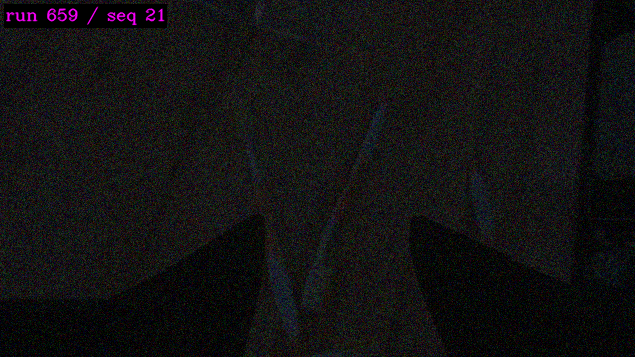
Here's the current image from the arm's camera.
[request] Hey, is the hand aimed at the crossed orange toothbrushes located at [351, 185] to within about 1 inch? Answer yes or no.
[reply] No.
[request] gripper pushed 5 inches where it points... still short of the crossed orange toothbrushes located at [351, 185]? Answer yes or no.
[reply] Yes.
